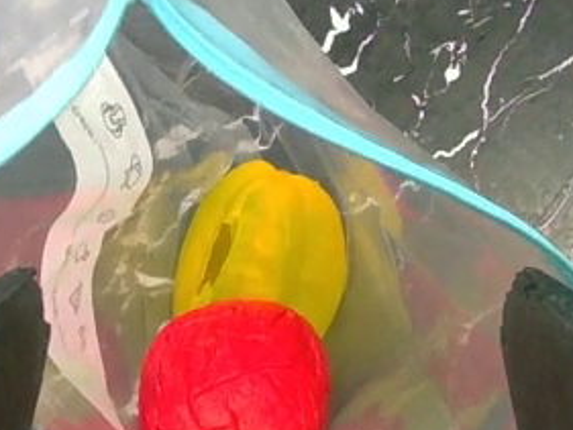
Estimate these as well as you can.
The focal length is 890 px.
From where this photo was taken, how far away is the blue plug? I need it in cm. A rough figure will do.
not in view

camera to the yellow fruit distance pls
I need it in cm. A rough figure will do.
31cm

